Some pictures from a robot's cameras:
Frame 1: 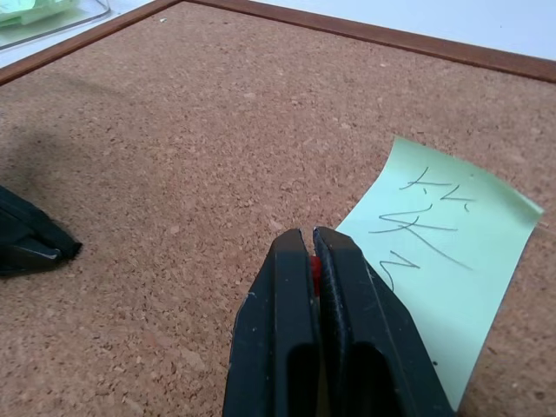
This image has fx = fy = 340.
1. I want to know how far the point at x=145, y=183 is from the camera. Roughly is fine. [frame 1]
Around 138mm
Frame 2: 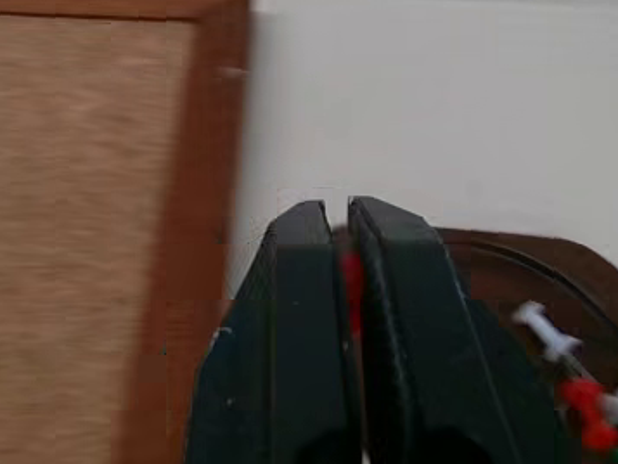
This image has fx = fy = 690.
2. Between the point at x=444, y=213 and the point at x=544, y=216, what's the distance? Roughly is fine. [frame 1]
Around 32mm
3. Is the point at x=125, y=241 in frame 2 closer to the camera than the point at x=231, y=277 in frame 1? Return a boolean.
False
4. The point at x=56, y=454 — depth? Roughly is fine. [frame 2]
Around 144mm
